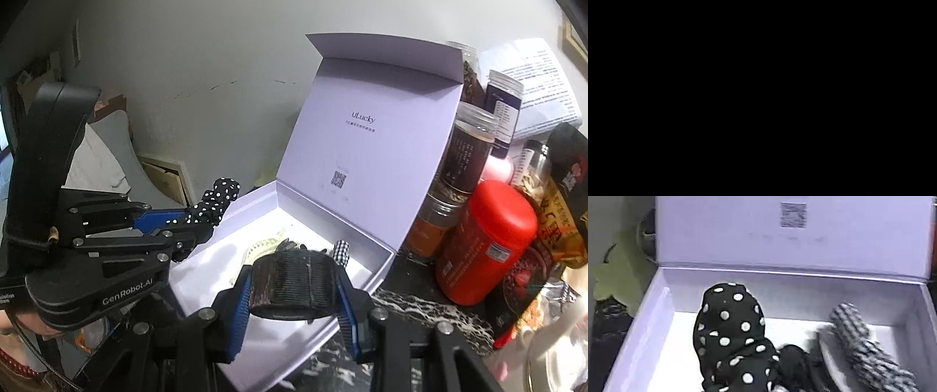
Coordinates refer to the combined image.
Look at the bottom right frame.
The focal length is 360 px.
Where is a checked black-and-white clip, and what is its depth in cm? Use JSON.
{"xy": [871, 359], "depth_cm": 25.0}
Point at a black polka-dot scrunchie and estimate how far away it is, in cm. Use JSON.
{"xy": [734, 353], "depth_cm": 12.2}
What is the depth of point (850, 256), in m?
0.271
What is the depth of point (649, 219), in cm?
42.2
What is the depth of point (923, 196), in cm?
24.6
